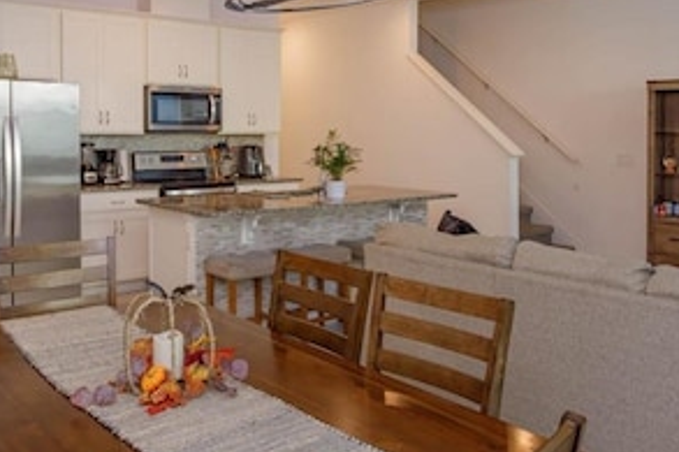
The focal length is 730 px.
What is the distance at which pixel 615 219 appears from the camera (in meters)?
7.01

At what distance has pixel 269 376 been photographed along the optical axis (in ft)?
6.42

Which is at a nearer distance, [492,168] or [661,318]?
[661,318]

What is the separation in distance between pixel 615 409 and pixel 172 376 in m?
1.63

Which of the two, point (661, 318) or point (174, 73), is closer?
point (661, 318)

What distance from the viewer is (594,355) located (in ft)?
8.71

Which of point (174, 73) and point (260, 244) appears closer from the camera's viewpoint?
point (260, 244)

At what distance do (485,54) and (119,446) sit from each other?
7216mm

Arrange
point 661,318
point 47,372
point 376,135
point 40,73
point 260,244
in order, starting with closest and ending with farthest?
point 47,372, point 661,318, point 260,244, point 40,73, point 376,135

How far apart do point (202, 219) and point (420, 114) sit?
3.24 meters

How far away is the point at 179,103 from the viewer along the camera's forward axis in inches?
256

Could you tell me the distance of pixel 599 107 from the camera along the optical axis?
7108 millimetres

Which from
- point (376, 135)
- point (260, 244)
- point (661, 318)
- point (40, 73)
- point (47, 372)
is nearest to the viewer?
point (47, 372)

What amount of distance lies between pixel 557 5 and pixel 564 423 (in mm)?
7011

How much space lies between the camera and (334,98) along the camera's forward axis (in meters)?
8.12

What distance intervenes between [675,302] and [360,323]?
108 cm

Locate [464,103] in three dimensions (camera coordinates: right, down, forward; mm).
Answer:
(1164, -1152, 6741)

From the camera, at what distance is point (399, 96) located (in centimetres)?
733

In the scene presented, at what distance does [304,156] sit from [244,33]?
2.05 meters

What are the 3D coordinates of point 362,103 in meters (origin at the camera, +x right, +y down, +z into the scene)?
(0.25, -1.32, 7.74)

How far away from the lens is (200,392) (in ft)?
5.96

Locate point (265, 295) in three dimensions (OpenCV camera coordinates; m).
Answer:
(-0.48, 0.44, 4.80)

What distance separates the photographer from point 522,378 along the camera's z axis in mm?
2907
